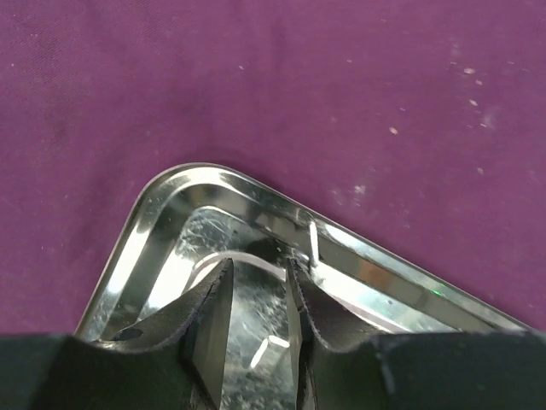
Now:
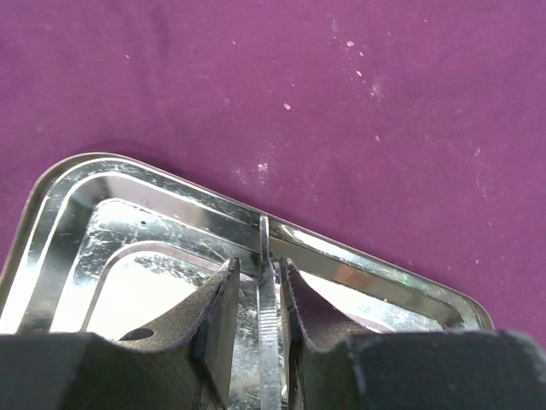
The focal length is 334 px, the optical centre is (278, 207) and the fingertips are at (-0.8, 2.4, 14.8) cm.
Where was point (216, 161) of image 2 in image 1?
[314, 180]
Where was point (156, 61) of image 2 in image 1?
[268, 75]
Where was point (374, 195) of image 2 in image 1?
[467, 227]
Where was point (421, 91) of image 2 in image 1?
[534, 126]
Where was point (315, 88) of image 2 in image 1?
[424, 114]
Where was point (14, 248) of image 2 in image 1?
[116, 248]
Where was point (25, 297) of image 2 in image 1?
[118, 292]
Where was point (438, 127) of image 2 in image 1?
[543, 165]
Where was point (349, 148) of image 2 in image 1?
[450, 178]
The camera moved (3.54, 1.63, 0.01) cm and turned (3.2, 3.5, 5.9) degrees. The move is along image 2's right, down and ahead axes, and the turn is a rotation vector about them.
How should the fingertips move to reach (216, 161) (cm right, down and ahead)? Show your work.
In image 1: (314, 180)
Lens distortion: small
With the camera's turn undone = (314, 180) rotated by (-3.2, -3.5, -5.9) degrees = (291, 196)
Parallax in x = 291 - 216 = 75 px
Pixels from centre = 291 - 278 = 13 px
Depth = (focal length · move right - pixels from centre · move ahead) / parallax = (334 · 3.54 - 13 · 0.01) / 75 = (1182.36 - 0.13) / 75 = 1182.23 / 75 = 15.8 cm
Right of the camera = (x - centre x) · depth / focal length = (216 - 278) · 15.8 / 334 = -2.9 cm
Down from the camera = (y - centre y) · depth / focal length = (161 - 207) · 15.8 / 334 = -2.2 cm
Offset = (right, down, depth) - fingertips = (-2.9, -2.2, 15.8) - (-0.8, 2.4, 14.8) = (-2.1, -4.6, 1.0) cm
Is that point where the fingertips would close? no
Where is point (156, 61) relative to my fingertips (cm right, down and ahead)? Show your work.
In image 1: (268, 75)
Lens distortion: small
With the camera's turn undone = (268, 75) rotated by (-3.2, -3.5, -5.9) degrees = (236, 98)
Parallax in x = 236 - 156 = 80 px
Pixels from centre = 236 - 278 = -42 px
Depth = (focal length · move right - pixels from centre · move ahead) / parallax = (334 · 3.54 - (-42) · 0.01) / 80 = (1182.36 - (-0.42)) / 80 = 1182.78 / 80 = 14.8 cm
Right of the camera = (x - centre x) · depth / focal length = (156 - 278) · 14.8 / 334 = -5.4 cm
Down from the camera = (y - centre y) · depth / focal length = (61 - 207) · 14.8 / 334 = -6.5 cm
Offset = (right, down, depth) - fingertips = (-5.4, -6.5, 14.8) - (-0.8, 2.4, 14.8) = (-4.6, -8.9, 0.0) cm
Is that point where the fingertips would close? no
